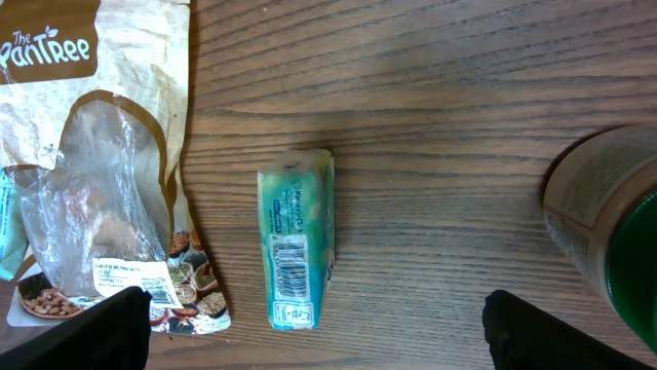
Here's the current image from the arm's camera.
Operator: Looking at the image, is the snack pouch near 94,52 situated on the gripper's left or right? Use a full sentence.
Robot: In the photo, the snack pouch near 94,52 is found to the left of the gripper.
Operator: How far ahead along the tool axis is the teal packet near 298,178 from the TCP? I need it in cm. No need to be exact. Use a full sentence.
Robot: The approach depth from the fingertips to the teal packet near 298,178 is about 5 centimeters.
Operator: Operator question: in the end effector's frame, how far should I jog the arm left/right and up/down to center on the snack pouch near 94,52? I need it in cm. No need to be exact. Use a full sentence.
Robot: Aligning the claw with the snack pouch near 94,52 in the gripper frame takes 12 centimeters left and 6 centimeters up.
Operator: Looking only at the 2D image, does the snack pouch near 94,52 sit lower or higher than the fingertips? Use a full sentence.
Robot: The snack pouch near 94,52 is higher in the 2D image.
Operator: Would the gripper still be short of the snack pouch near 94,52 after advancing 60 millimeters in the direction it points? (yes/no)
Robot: Yes
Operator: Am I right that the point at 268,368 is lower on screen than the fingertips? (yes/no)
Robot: Yes.
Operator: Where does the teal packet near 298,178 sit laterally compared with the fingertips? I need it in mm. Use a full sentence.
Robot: The off-center distance of the teal packet near 298,178 from the gripper centerline is 11 millimeters left.
